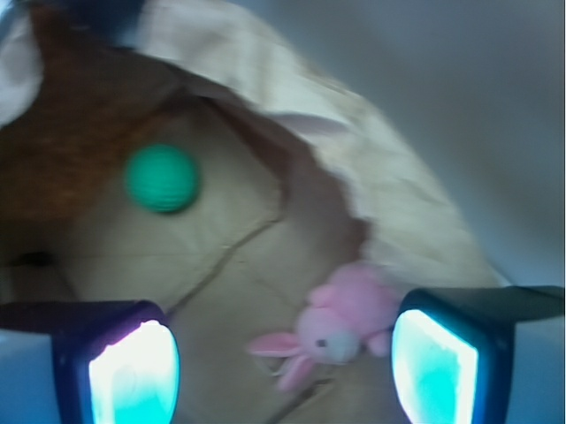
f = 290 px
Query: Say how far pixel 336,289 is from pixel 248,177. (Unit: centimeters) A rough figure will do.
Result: 9cm
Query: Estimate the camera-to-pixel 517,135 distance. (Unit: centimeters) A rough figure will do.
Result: 19cm
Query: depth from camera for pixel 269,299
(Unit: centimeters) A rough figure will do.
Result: 18cm
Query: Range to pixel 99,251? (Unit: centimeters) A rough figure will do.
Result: 19cm
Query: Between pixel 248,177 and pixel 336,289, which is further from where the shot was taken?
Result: Pixel 248,177
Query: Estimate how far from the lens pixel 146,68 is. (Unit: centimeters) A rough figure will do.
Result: 15cm
